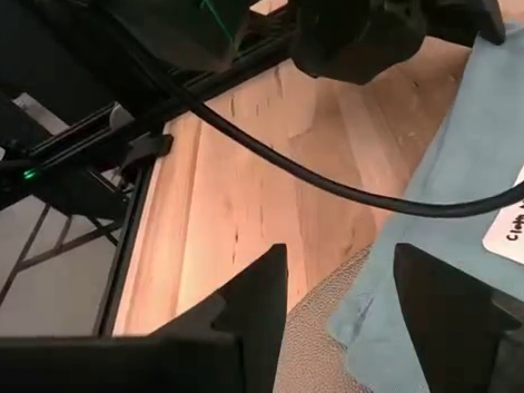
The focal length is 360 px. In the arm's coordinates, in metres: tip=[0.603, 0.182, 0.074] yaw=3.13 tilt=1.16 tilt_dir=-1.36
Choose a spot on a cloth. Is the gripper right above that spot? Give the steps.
Cloth: pixel (505, 125)
Going straight down, the gripper lands at: (402, 333)
Offset right in the image ≈ 0.075 m
Offset up in the image ≈ 0.098 m
Image right, in the arm's axes = (cos(yaw), sin(yaw)) = (cos(3.13), sin(3.13)) = (-1.000, 0.012)
Image up, in the arm's axes = (-sin(yaw), cos(yaw)) = (-0.012, -1.000)
Move = offset right × image right + offset up × image up = 0.075 × (-1.000, 0.012) + 0.098 × (-0.012, -1.000) = (-0.076, -0.097) m
New position = tip + move = (0.603, 0.182) + (-0.076, -0.097) = (0.527, 0.085) m
Length of the move = √((-0.076)² + (-0.097)²) = 0.123 m
Lined up (within 0.02 m)? 0.123 ≥ 0.02, so no
